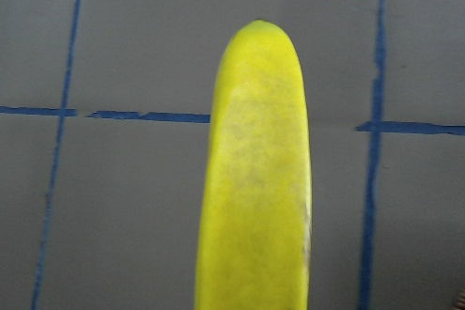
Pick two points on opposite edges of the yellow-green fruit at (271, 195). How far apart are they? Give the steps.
Physical span: about 3.4 cm
Edge pixels: (205, 192), (310, 197)
Span in the image = sqrt((310 - 205)^2 + (197 - 192)^2) = 105 px
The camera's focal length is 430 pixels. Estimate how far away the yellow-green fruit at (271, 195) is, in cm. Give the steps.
Distance from the camera = focal length * physical span / span in the image = 430 * 3.4 / 105 = 13.9 cm
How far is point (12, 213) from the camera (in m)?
0.601
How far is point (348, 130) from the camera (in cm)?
41.8
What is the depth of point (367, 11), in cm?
42.6
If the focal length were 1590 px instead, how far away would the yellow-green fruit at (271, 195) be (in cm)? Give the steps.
Distance from the camera = focal length * physical span / span in the image = 1590 * 3.4 / 105 = 51.5 cm
